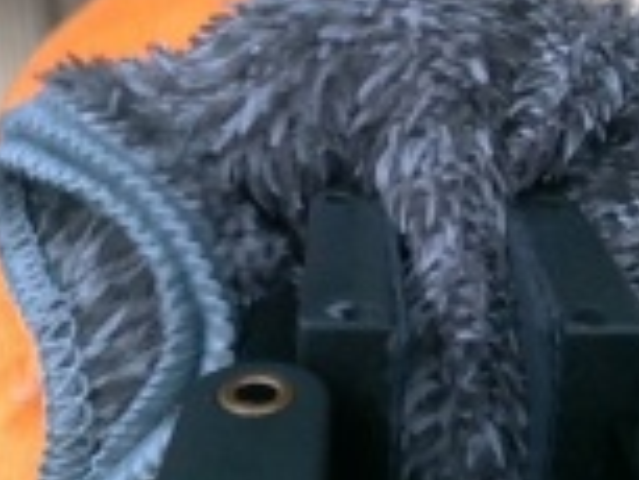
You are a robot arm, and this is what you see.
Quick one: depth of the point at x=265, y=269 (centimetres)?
approx. 9.5 cm
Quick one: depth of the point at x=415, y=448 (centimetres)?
approx. 8.2 cm
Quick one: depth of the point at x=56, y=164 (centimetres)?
approx. 10.1 cm
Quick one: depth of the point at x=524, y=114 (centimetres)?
approx. 9.6 cm
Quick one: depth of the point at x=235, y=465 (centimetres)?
approx. 6.2 cm
